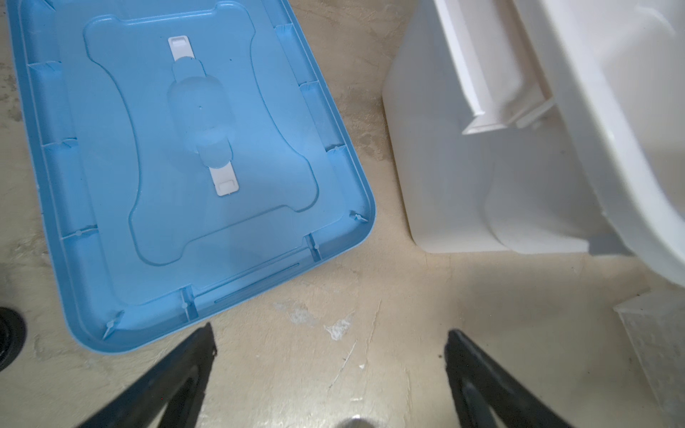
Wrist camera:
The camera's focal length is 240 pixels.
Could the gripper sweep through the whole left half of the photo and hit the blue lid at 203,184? yes
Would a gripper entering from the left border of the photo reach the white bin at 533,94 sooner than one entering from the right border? no
